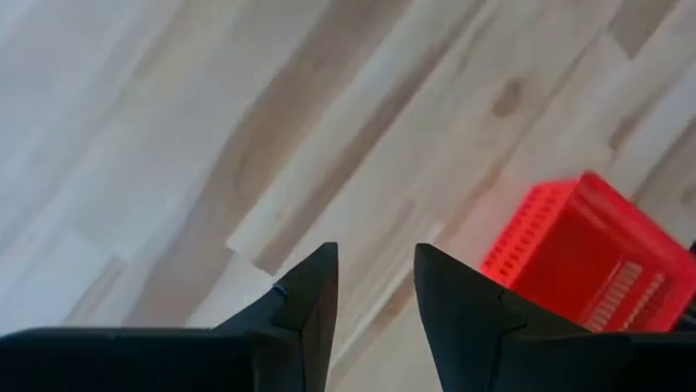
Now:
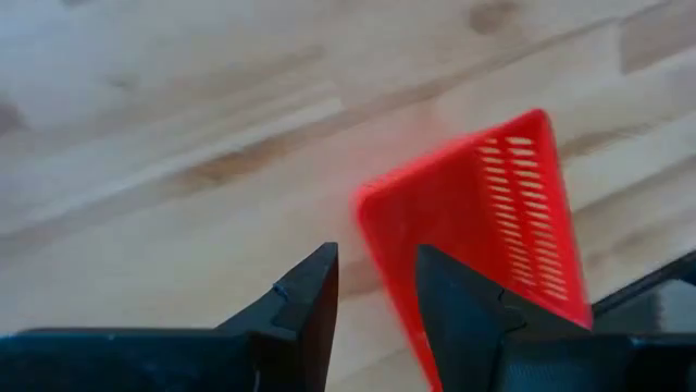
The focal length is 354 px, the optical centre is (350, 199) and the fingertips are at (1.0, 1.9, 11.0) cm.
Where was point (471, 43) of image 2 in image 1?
[502, 126]
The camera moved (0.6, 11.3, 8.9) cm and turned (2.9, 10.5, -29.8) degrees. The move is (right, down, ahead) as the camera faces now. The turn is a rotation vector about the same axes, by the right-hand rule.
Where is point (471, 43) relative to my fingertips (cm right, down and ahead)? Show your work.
In image 1: (502, 126)
Lens distortion: small
Corrected for the turn = (502, 126) rotated by (-2.9, -10.5, 29.8) degrees = (442, 211)
Shift in y = 211 − 43 = 168 px
Pixels from centre = 211 − 199 = 12 px
Depth = (focal length × move down − pixels from centre × move ahead) / shift = (354 × 11.3 − 12 × 8.9) / 168 = (4000.2 − 106.8) / 168 = 3893.4 / 168 = 23.2 cm
Right of the camera = (x − centre x) × depth / focal length = (471 − 350) × 23.2 / 354 = 7.9 cm
Down from the camera = (y − centre y) × depth / focal length = (43 − 199) × 23.2 / 354 = -10.2 cm
Offset = (right, down, depth) − fingertips = (7.9, -10.2, 23.2) − (1.0, 1.9, 11.0) = (6.9, -12.1, 12.2) cm
If I closed now, would that point be between the fingertips? no
